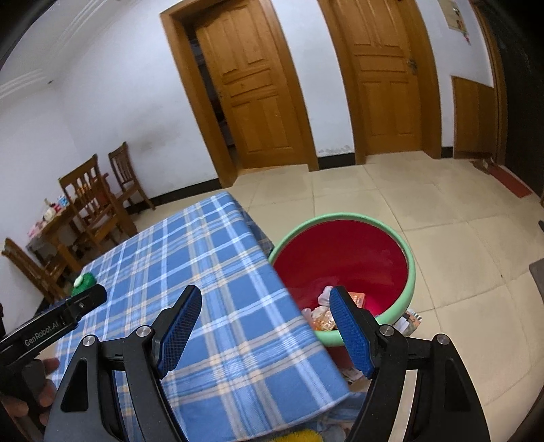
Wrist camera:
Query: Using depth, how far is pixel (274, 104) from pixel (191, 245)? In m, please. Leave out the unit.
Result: 1.86
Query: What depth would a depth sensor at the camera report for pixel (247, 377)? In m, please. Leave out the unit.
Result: 0.18
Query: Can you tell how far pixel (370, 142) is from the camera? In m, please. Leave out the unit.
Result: 1.79
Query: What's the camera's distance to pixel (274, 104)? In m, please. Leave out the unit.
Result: 1.76
